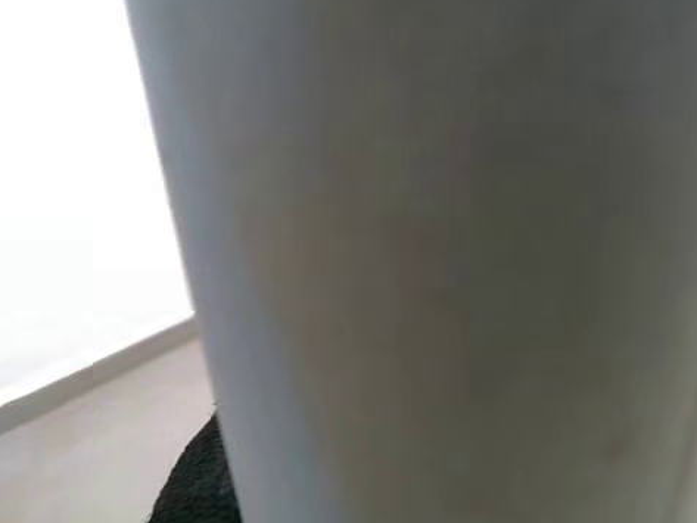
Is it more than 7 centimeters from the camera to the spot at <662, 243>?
No
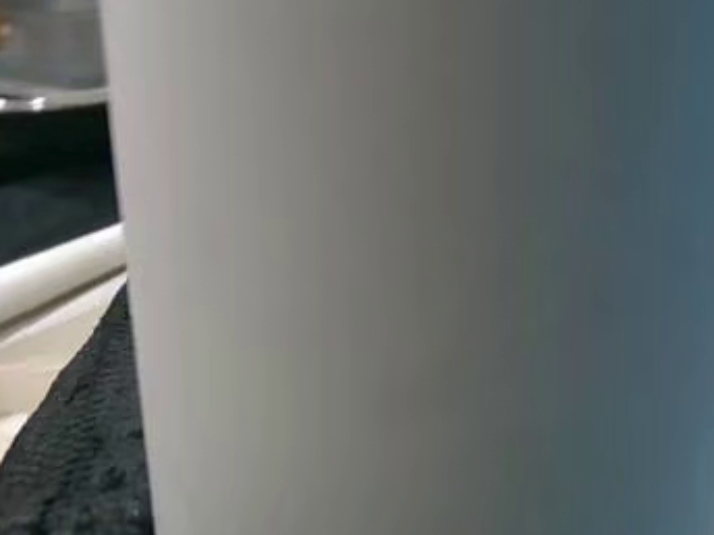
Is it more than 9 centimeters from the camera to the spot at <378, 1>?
No
